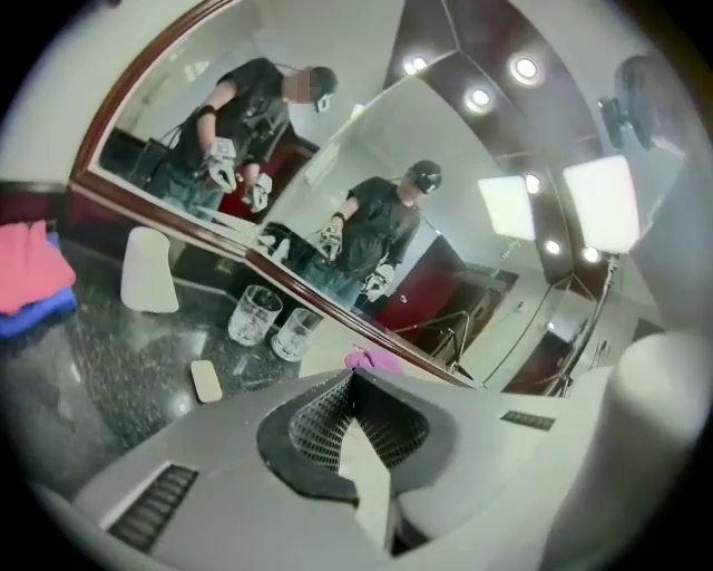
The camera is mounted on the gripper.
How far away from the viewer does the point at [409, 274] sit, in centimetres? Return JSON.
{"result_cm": 191}
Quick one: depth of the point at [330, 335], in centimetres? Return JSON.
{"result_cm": 42}
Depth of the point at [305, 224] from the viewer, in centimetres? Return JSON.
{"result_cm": 172}
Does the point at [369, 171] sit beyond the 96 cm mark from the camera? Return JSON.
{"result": true}
